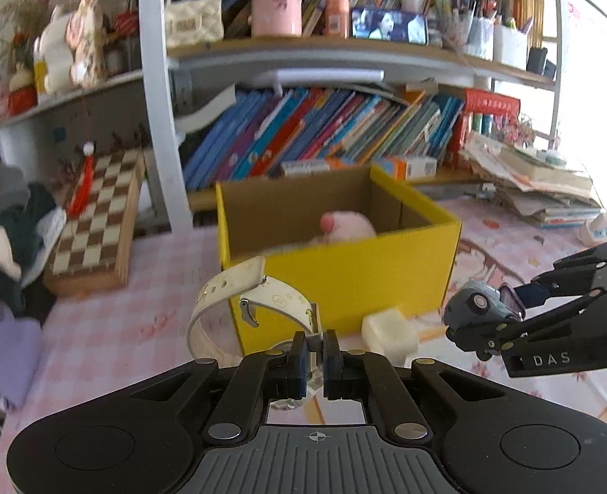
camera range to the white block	28.9cm
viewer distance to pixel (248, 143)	59.8cm
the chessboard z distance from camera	43.2cm
